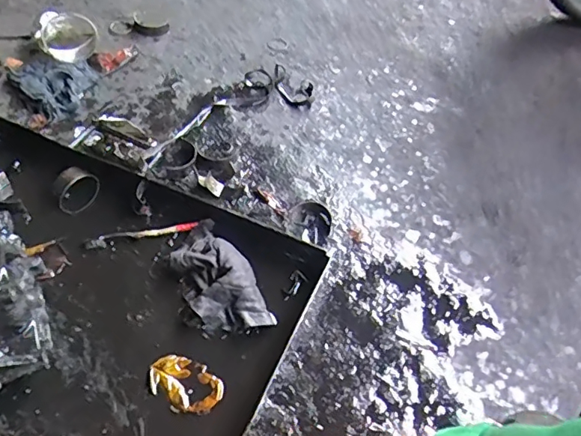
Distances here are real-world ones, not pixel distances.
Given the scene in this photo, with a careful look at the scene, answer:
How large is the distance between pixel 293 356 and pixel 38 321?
31.6 centimetres

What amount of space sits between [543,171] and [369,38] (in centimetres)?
46.8

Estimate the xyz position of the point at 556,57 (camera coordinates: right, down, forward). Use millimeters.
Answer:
(571, -344, 1100)

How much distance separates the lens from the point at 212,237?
0.703 metres

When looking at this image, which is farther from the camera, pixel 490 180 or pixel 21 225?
pixel 490 180

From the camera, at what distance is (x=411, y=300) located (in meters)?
0.713

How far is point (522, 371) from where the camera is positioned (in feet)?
2.191

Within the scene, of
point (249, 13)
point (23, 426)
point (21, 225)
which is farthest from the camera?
point (249, 13)

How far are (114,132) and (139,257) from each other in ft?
0.752

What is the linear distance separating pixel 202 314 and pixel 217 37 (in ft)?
2.125

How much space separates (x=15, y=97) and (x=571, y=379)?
970mm

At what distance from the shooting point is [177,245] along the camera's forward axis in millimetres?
724

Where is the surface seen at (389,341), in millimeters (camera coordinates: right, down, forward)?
(131, 164, 674)

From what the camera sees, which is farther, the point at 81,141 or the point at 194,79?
the point at 194,79

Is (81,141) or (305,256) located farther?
(81,141)

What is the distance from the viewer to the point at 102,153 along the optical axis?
0.794m

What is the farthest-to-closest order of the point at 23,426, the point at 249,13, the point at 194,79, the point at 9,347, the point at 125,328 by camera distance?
1. the point at 249,13
2. the point at 194,79
3. the point at 23,426
4. the point at 125,328
5. the point at 9,347

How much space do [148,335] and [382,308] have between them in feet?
1.032

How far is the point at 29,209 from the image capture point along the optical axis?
737 millimetres

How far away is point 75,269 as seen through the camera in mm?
688

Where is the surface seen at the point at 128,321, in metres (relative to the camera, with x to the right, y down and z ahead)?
(-0.208, 0.133, 0.648)

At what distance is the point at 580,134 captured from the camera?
3.094 feet

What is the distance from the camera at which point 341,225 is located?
2.560 feet
